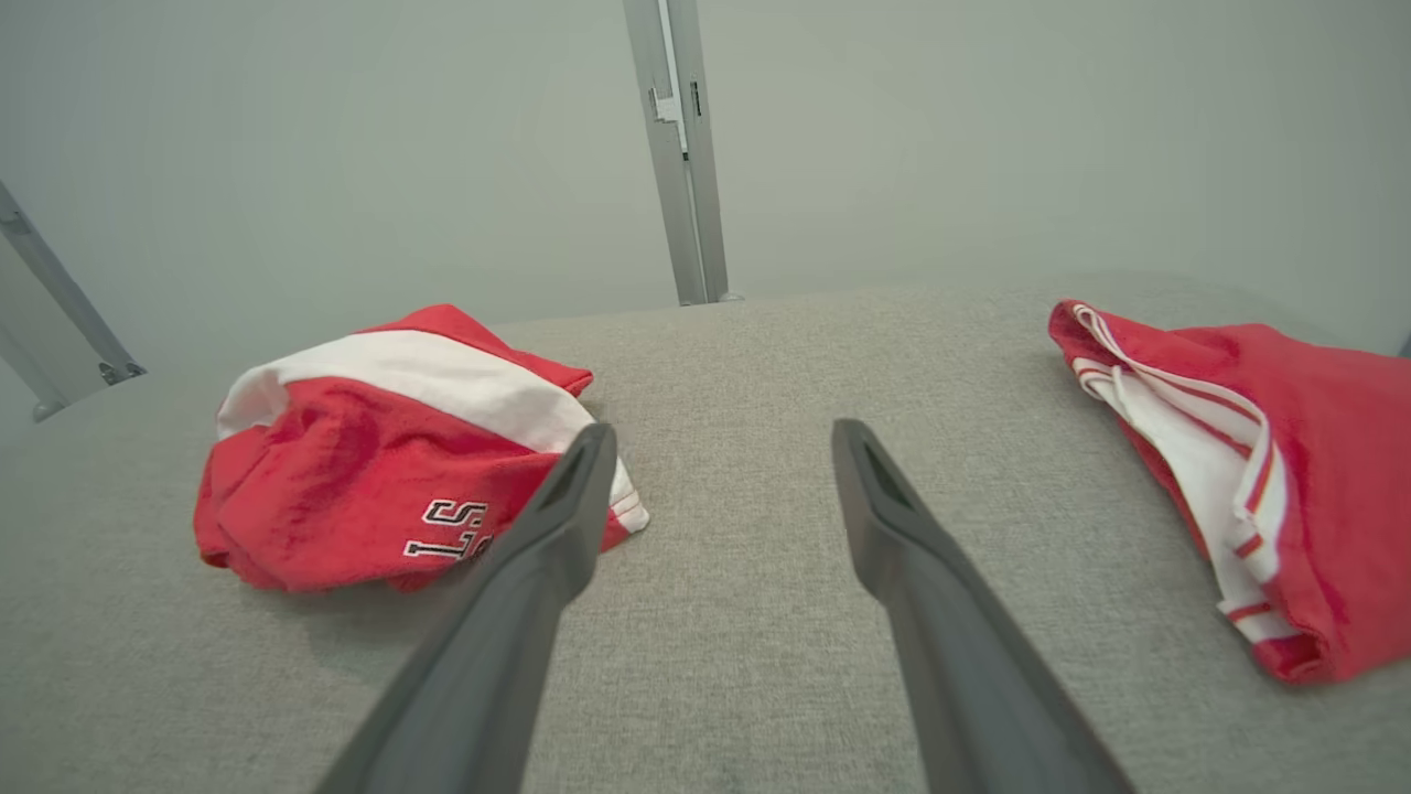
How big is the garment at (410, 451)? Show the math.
Actual size ≈ 15.8 cm
Endpoints: (195, 525), (578, 394)
Size in pixels = √((578 − 195)² + (525 − 394)²) = 405 px
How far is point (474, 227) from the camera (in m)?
0.678
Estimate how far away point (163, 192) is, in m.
0.669
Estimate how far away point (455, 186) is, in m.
0.648
